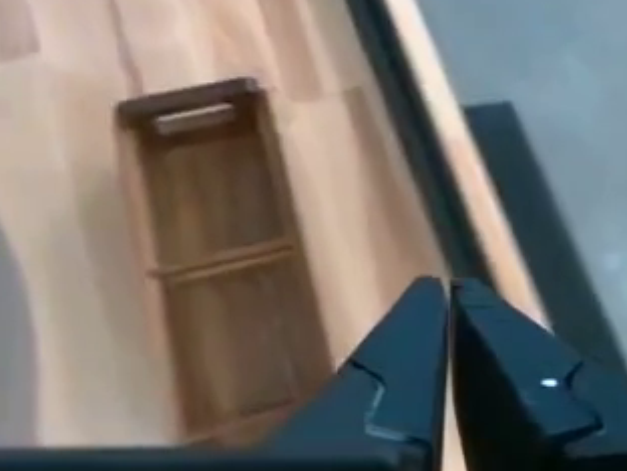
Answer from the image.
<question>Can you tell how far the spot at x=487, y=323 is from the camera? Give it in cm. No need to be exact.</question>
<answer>9 centimetres</answer>
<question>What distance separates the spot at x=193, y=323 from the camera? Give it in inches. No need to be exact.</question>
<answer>14 inches</answer>
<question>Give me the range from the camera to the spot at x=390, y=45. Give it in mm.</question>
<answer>396 millimetres</answer>
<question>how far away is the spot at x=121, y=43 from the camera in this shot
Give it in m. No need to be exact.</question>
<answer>0.41 metres</answer>
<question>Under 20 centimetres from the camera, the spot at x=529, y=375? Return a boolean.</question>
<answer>true</answer>
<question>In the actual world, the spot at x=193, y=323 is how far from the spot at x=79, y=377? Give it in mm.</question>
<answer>64 millimetres</answer>
